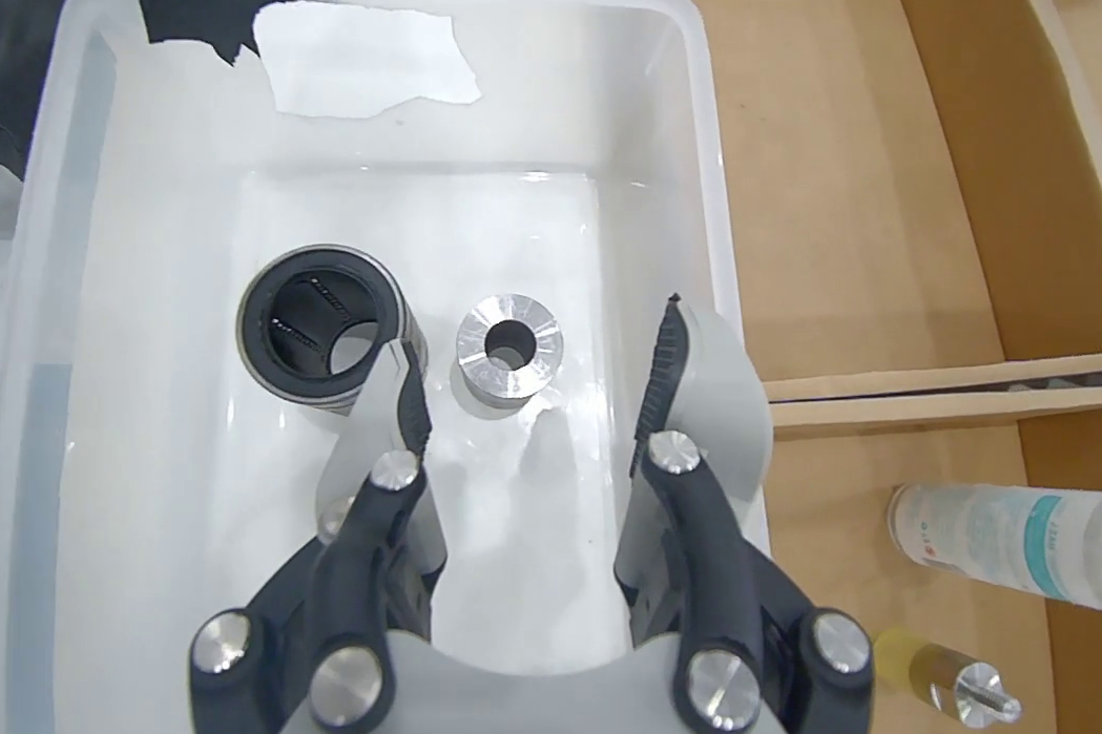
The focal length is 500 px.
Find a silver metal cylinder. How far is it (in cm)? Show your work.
Location: (512, 344)
Endpoints: (465, 380), (552, 314)
Size in the image = sqrt((552 - 465)^2 + (380 - 314)^2) = 109 px
True size: about 3.9 cm
Depth = focal length * true size / size in the image = 500 * 3.9 / 109 = 17.9 cm
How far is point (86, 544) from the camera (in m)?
0.142
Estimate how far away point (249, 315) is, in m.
0.153
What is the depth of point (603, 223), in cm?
24.9
